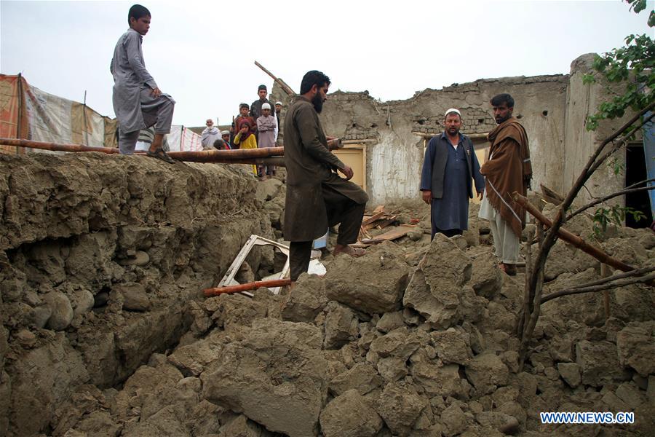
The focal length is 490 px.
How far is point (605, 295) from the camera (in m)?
3.279
